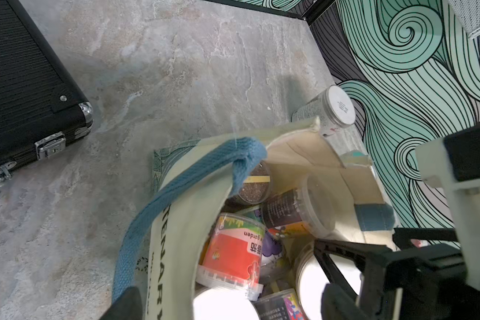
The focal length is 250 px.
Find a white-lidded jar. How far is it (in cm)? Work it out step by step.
Location: (332, 105)
Edges: (313, 99), (337, 131)
Size in pixels = sqrt((337 - 313)^2 + (131 - 99)^2) = 40 px
True size: about 8.0 cm
Depth = focal length * true size / size in pixels = 250 * 8.0 / 40 = 50.0 cm
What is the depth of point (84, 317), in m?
0.256
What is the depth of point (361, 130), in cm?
76.2
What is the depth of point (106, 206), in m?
0.303
